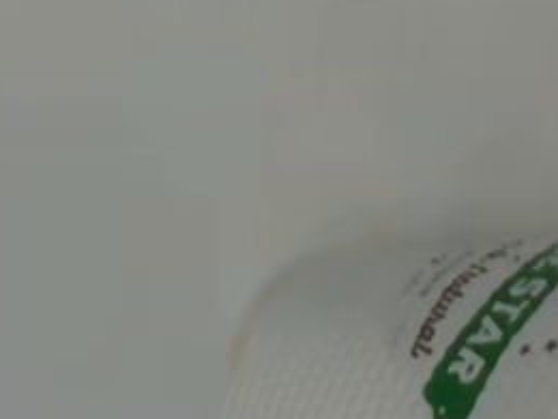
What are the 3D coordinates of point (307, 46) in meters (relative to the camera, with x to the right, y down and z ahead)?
(0.007, -0.038, 0.310)

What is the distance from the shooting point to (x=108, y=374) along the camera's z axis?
348 millimetres

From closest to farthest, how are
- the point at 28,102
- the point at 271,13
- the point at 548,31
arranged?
the point at 548,31 < the point at 271,13 < the point at 28,102

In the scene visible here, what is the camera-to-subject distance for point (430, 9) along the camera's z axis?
28.9cm

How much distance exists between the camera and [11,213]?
0.374 meters

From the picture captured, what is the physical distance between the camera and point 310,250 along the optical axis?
30.6cm

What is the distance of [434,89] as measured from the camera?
0.944ft

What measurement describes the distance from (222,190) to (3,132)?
0.086 metres

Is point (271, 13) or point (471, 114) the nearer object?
point (471, 114)

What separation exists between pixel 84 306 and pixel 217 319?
0.047 metres

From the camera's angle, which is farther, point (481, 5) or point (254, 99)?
point (254, 99)

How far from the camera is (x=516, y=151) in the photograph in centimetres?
27.4

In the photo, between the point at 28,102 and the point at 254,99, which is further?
the point at 28,102

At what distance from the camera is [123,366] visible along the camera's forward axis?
1.130 feet

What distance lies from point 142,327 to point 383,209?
8.1 centimetres

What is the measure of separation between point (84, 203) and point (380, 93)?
0.323 ft

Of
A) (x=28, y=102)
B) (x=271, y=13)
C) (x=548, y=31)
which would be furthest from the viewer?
(x=28, y=102)

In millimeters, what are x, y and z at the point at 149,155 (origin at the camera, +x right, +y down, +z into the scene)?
(-33, -14, 340)

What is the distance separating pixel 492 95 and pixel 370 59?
33 millimetres

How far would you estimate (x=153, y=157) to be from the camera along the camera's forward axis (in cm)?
33.9

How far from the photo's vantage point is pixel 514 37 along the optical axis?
276 millimetres

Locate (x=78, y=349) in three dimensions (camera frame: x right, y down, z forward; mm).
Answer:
(-55, 38, 355)

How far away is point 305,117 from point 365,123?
0.017m
